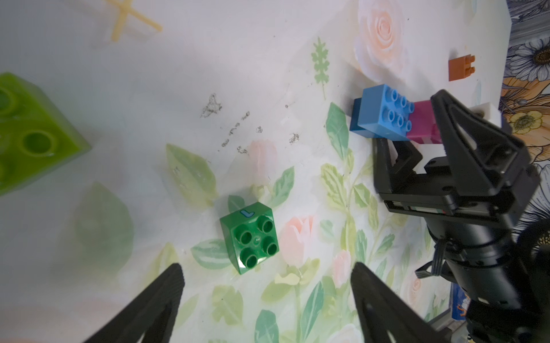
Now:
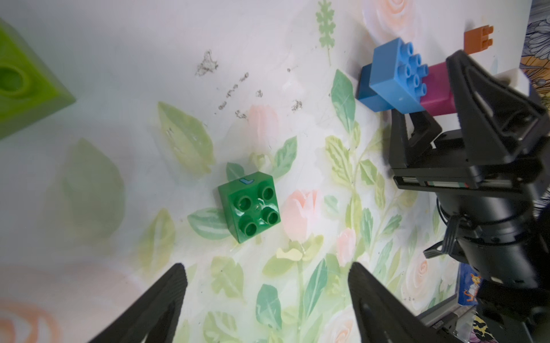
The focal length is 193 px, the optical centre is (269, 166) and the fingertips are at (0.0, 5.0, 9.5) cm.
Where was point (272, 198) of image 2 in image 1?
[271, 230]
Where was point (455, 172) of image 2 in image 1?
[433, 200]
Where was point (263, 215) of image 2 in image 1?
[263, 246]
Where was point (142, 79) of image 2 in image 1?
[152, 124]
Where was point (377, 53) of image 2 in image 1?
[365, 94]
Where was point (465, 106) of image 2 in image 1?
[449, 140]
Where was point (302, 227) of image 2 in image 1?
[299, 251]
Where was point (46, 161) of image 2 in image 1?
[61, 205]
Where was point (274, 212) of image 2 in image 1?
[273, 243]
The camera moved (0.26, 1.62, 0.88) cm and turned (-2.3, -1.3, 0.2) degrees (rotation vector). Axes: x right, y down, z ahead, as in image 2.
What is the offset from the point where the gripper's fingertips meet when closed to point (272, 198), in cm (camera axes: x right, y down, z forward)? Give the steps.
Match in image 1: (271, 230)
Lens distortion: small, but non-square pixels can throw off triangulation
Depth ≈ 12.2 cm
Right of the camera = (x − centre x) × depth / focal length = (272 − 269) × 12.2 / 193 = 0.2 cm
Down from the camera = (y − centre y) × depth / focal length = (198 − 166) × 12.2 / 193 = 2.0 cm
From the fingertips = (right, down, depth) − fingertips = (0.2, 2.0, 12.2) − (0.0, 5.0, 9.5) = (0.2, -3.0, 2.7) cm
Would the fingertips close on that exact spot? no
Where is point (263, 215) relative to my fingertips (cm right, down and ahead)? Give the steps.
Match in image 1: (263, 246)
Lens distortion: small, but non-square pixels can throw off triangulation
Depth ≈ 12.4 cm
Right of the camera = (x − centre x) × depth / focal length = (263 − 269) × 12.4 / 193 = -0.4 cm
Down from the camera = (y − centre y) × depth / focal length = (215 − 166) × 12.4 / 193 = 3.1 cm
From the fingertips = (right, down, depth) − fingertips = (-0.4, 3.1, 12.4) − (0.0, 5.0, 9.5) = (-0.4, -1.9, 2.9) cm
Would the fingertips close on that exact spot? no
